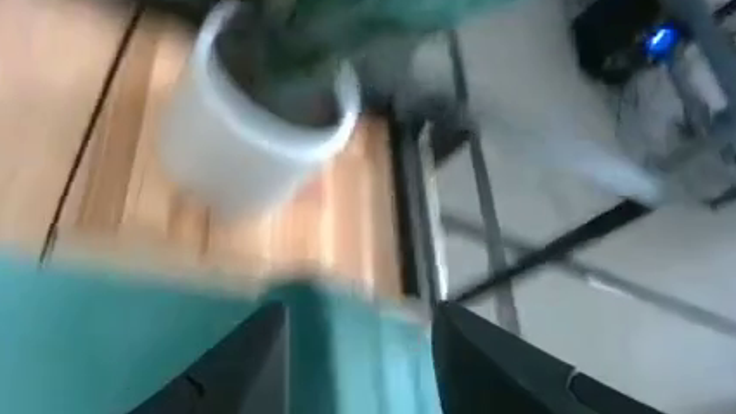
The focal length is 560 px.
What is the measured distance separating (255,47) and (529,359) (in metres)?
0.23

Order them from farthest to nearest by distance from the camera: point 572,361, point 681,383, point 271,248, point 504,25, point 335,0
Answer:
point 504,25 > point 681,383 > point 572,361 > point 271,248 > point 335,0

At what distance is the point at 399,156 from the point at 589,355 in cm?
171.5

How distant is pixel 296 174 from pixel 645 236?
2.56 meters

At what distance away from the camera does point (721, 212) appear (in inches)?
123.57

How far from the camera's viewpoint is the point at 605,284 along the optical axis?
7.082ft

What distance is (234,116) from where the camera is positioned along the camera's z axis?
0.26 m

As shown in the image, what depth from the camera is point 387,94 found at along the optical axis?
0.42 meters

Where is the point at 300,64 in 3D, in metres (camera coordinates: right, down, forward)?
(-0.031, -0.064, 0.257)

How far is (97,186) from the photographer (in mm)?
282

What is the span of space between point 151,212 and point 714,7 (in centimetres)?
342.6

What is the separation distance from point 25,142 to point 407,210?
0.779ft

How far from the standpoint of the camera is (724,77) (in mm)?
2826

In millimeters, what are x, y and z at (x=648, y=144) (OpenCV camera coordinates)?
(1451, -321, 3069)

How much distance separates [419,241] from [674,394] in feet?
6.87

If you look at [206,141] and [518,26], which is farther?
[518,26]

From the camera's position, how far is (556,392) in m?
0.07

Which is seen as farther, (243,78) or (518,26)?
(518,26)

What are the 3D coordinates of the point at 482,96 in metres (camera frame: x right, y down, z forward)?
(0.454, -0.444, 2.333)

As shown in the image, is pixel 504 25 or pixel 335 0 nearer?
pixel 335 0

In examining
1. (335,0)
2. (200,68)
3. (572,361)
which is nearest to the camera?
(335,0)

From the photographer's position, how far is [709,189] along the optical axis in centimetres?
317.1

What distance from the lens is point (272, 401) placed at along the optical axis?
0.08 meters
